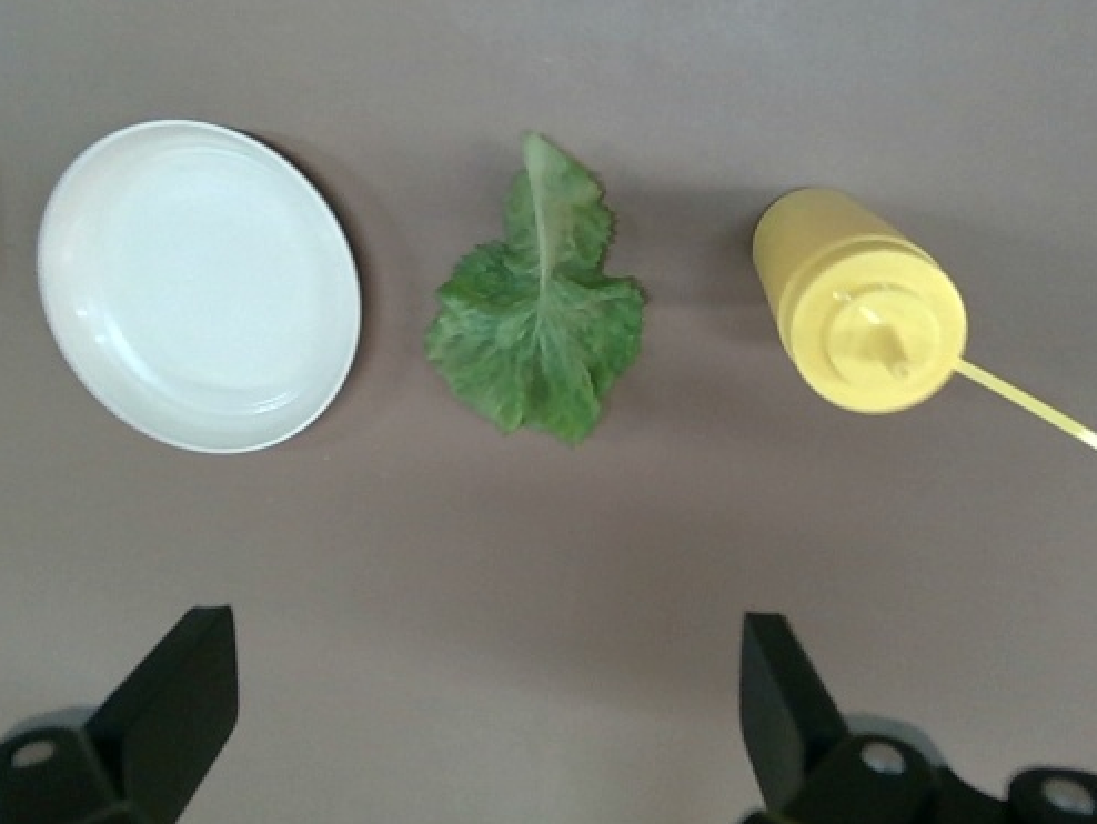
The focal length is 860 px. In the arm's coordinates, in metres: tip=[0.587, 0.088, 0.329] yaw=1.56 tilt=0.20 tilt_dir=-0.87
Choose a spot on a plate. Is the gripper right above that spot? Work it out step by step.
Plate: pixel (200, 294)
Where the gripper would land: (616, 290)
Error right in the image ≈ -0.251 m
Error up in the image ≈ -0.010 m
Image right, in the arm's axes = (cos(yaw), sin(yaw)) = (cos(1.56), sin(1.56)) = (0.011, 1.000)
Image up, in the arm's axes = (-sin(yaw), cos(yaw)) = (-1.000, 0.011)
Move = error right · image right + error up · image up = -0.251 · (0.011, 1.000) + (-0.010) · (-1.000, 0.011) = (0.007, -0.251) m
Target = tip + move = (0.587, 0.088) + (0.007, -0.251) = (0.594, -0.163) m
Distance to move = √(0.007² + (-0.251)²) = 0.251 m
Lined up (within 0.02 m)? 0.251 ≥ 0.02, so no
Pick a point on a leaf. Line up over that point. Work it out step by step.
Leaf: pixel (531, 338)
Where the gripper would land: (616, 290)
Error right in the image ≈ -0.047 m
Error up in the image ≈ -0.029 m
Image right, in the arm's axes = (cos(yaw), sin(yaw)) = (cos(1.56), sin(1.56)) = (0.011, 1.000)
Image up, in the arm's axes = (-sin(yaw), cos(yaw)) = (-1.000, 0.011)
Move = error right · image right + error up · image up = -0.047 · (0.011, 1.000) + (-0.029) · (-1.000, 0.011) = (0.028, -0.047) m
Target = tip + move = (0.587, 0.088) + (0.028, -0.047) = (0.615, 0.041) m
Distance to move = √(0.028² + (-0.047)²) = 0.055 m
Lined up before the move (within 0.02 m)? 0.055 ≥ 0.02, so no
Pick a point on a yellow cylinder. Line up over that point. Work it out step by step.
Yellow cylinder: pixel (871, 318)
Where the gripper would land: (616, 290)
Error right in the image ≈ 0.100 m
Error up in the image ≈ 0.024 m, ignoring height (the point only appears below the landing spot because of the viewpoint)
Image right, in the arm's axes = (cos(yaw), sin(yaw)) = (cos(1.56), sin(1.56)) = (0.011, 1.000)
Image up, in the arm's axes = (-sin(yaw), cos(yaw)) = (-1.000, 0.011)
Move = error right · image right + error up · image up = 0.100 · (0.011, 1.000) + 0.024 · (-1.000, 0.011) = (-0.023, 0.100) m
Target = tip + move = (0.587, 0.088) + (-0.023, 0.100) = (0.564, 0.188) m
Distance to move = √((-0.023)² + 0.100²) = 0.103 m
Lined up before the move (within 0.02 m)? 0.103 ≥ 0.02, so no
